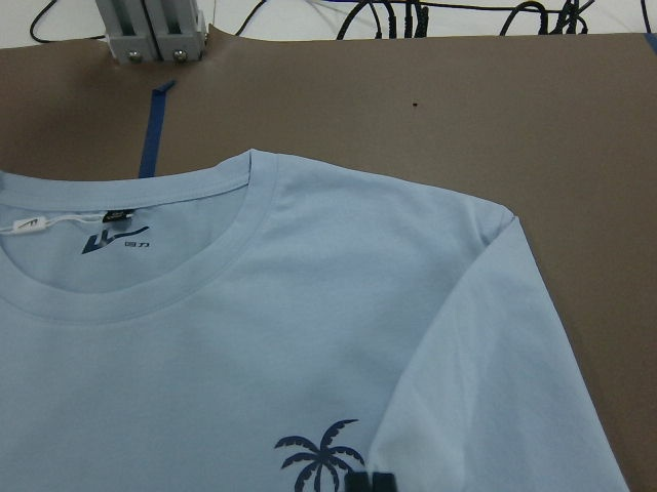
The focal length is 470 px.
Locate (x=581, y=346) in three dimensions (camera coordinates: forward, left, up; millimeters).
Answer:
(254, -135, -55)

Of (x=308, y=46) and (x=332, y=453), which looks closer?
(x=332, y=453)

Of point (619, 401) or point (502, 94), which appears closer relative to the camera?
point (619, 401)

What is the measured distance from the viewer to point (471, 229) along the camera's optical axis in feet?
0.952

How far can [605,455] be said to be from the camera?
0.736 feet

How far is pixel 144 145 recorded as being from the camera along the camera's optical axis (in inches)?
12.60

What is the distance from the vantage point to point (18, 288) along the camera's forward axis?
0.261 m

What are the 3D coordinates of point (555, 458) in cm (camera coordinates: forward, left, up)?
(22.3, -10.6, -10.1)

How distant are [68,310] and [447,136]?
0.261 m

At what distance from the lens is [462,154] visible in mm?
325

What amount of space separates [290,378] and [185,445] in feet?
0.187

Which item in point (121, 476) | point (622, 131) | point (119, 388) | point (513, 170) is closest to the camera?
point (121, 476)

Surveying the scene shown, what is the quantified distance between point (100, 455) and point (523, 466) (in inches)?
7.71

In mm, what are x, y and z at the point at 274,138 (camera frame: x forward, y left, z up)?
(327, 38, 73)

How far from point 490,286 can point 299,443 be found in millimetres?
133

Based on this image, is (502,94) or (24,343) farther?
(502,94)

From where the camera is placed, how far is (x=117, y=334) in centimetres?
24.9

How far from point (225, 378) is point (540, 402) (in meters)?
0.158

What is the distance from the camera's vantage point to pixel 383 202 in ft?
0.985

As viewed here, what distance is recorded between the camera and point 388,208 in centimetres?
29.8

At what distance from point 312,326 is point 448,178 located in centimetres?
13.7

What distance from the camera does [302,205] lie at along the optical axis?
297 millimetres

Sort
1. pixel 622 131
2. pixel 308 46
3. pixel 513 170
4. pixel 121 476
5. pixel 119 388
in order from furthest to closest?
pixel 308 46 > pixel 622 131 > pixel 513 170 > pixel 119 388 > pixel 121 476
